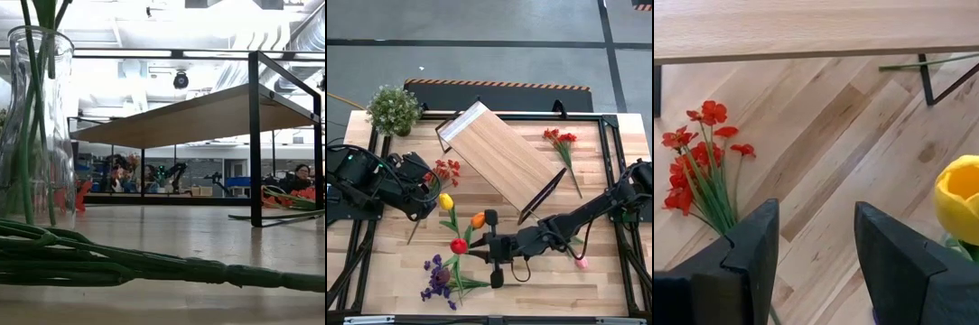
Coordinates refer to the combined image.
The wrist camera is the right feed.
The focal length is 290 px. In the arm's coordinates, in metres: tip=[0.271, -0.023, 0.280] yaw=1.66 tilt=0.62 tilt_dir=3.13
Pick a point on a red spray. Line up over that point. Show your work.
Red spray: at (704, 158)
Spot straight below the gripper: (786, 236)
Offset right in the picture ≈ -0.108 m
Offset up in the picture ≈ 0.096 m
Picture right, in the arm's axes = (cos(yaw), sin(yaw)) = (cos(1.66), sin(1.66)) = (-0.089, 0.996)
Picture up, in the arm's axes = (-sin(yaw), cos(yaw)) = (-0.996, -0.089)
Move = offset right * picture right + offset up * picture up = -0.108 * (-0.089, 0.996) + 0.096 * (-0.996, -0.089) = (-0.086, -0.116) m
New position = tip + move = (0.271, -0.023) + (-0.086, -0.116) = (0.185, -0.139) m
Length of the move = sqrt((-0.086)^2 + (-0.116)^2) = 0.144 m
Lined up before moving (within 0.02 m)? 0.144 >= 0.02, so no
